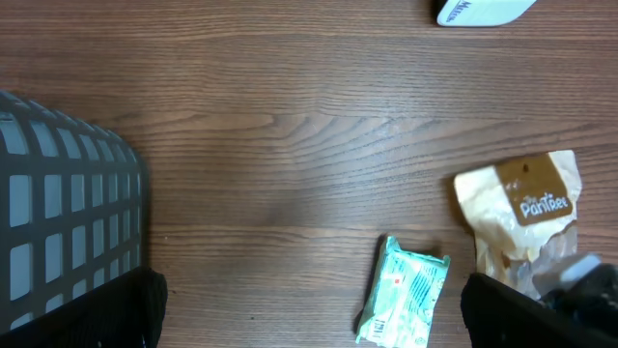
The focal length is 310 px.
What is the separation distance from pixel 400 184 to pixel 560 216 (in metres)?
0.16

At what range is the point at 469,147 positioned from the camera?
354 mm

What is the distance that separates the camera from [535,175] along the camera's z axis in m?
0.32

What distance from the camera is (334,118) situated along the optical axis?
347 mm

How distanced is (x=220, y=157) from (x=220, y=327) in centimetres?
19.0

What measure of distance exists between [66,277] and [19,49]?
0.29 meters

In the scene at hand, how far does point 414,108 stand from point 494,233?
0.16m

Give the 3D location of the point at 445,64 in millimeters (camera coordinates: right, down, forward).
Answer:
(152, -124, 350)

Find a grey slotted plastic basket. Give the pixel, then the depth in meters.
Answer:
(58, 222), 0.181 meters

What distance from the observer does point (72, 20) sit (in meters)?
0.33

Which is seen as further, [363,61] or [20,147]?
[363,61]

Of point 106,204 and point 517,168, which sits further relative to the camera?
point 517,168

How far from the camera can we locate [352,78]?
34.7 cm

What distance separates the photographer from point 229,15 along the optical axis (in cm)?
34.0

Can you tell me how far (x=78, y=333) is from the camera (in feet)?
0.21

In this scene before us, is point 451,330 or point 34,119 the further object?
point 451,330

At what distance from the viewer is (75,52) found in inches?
13.18

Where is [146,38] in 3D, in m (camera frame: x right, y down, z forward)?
(-0.178, -0.148, 0.337)
